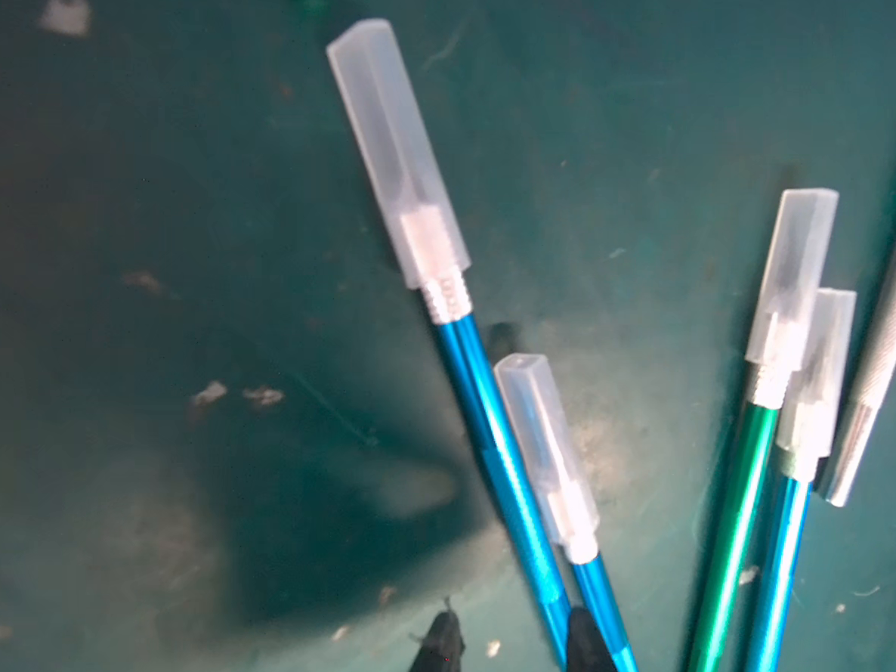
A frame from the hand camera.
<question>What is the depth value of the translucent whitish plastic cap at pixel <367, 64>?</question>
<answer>87 millimeters from the camera.</answer>
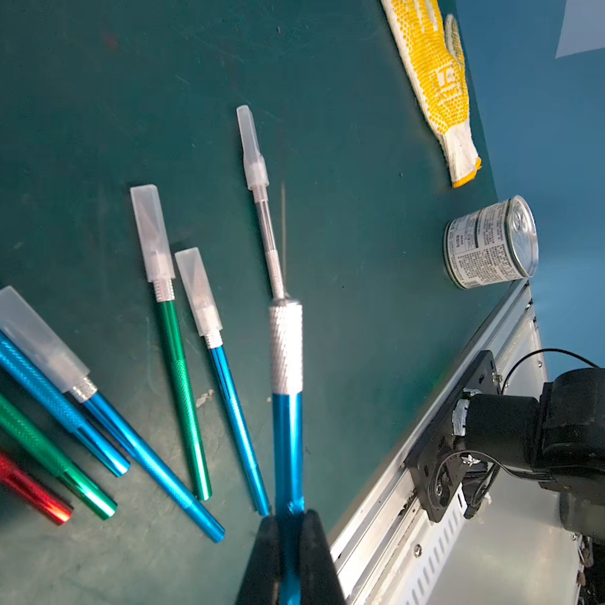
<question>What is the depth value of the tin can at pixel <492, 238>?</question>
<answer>316 millimeters from the camera.</answer>
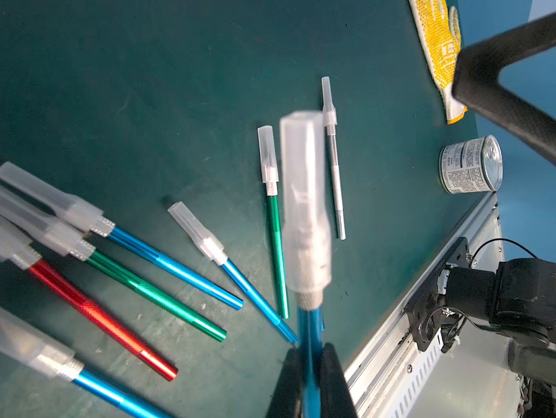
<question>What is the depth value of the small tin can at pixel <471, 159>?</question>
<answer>371 millimeters from the camera.</answer>
